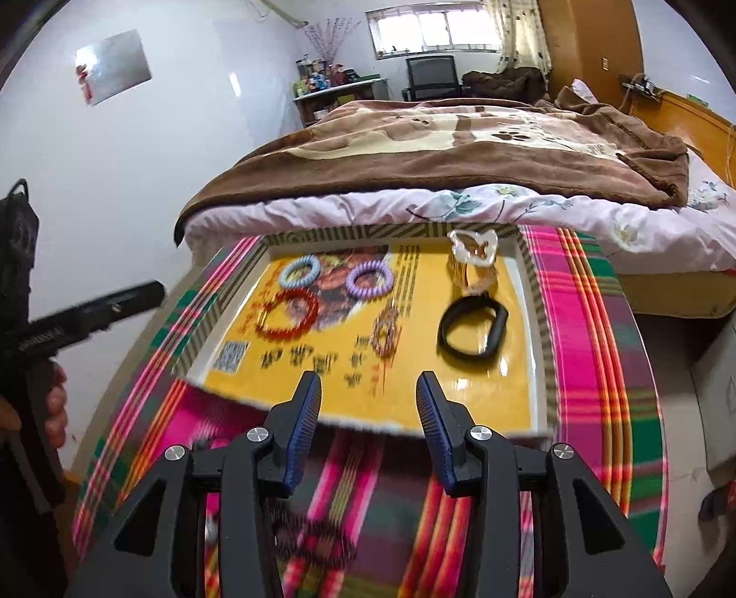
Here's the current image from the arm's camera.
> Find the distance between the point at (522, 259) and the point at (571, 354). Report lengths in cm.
approx. 11.1 cm
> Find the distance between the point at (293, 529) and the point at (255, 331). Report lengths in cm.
approx. 20.2 cm
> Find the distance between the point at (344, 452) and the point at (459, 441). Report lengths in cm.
approx. 13.9 cm
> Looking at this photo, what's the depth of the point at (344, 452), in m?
approx. 0.186 m
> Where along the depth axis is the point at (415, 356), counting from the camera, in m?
approx. 0.229 m
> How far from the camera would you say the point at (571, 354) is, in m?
approx. 0.196 m
